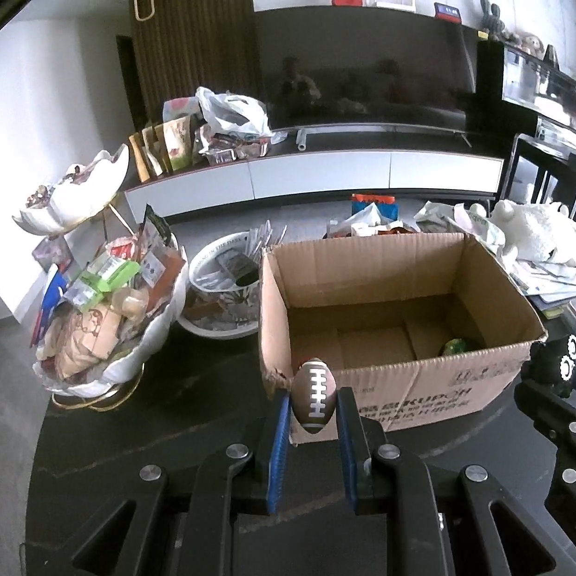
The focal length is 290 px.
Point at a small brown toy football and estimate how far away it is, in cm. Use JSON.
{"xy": [313, 395], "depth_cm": 11.2}
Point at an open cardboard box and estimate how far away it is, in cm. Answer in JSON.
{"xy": [405, 395], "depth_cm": 21.2}
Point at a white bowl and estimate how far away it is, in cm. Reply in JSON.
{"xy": [224, 288], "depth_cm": 36.4}
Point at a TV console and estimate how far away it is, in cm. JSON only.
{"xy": [312, 172], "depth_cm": 119.0}
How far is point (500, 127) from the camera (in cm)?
108.2
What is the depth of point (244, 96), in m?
1.04
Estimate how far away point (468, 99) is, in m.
1.13
